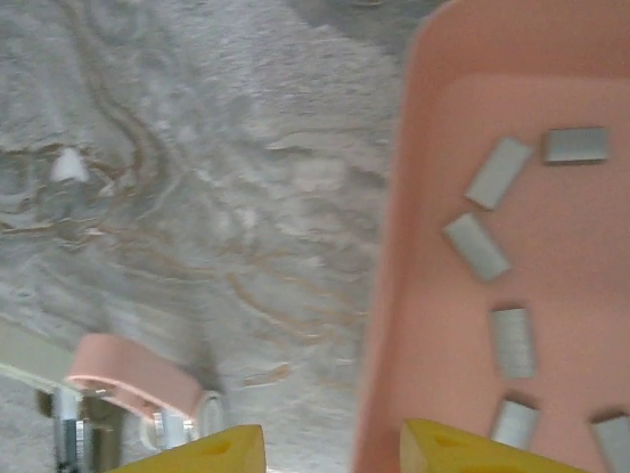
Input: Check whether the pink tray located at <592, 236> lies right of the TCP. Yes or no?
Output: Yes
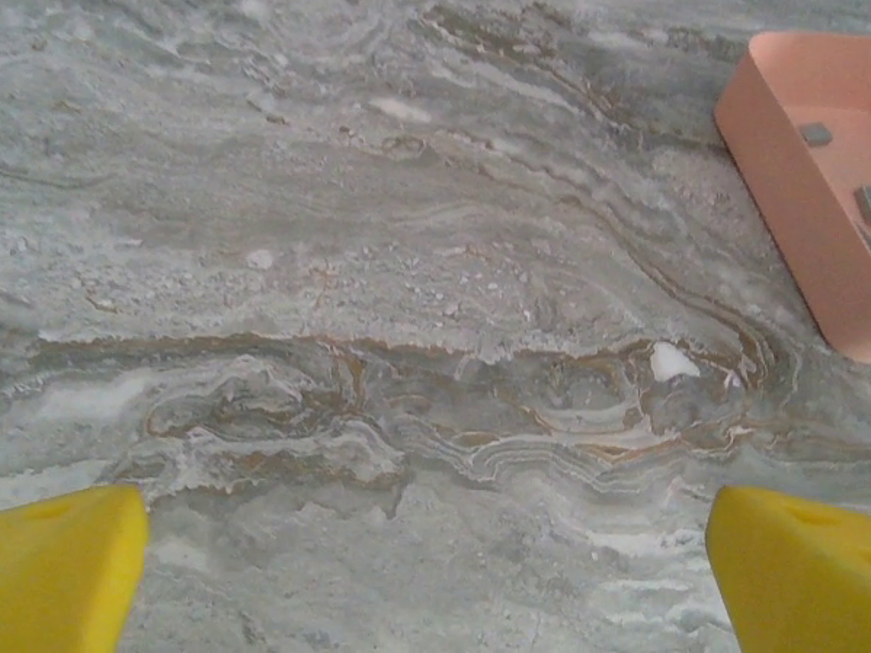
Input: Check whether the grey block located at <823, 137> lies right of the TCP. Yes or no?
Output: Yes
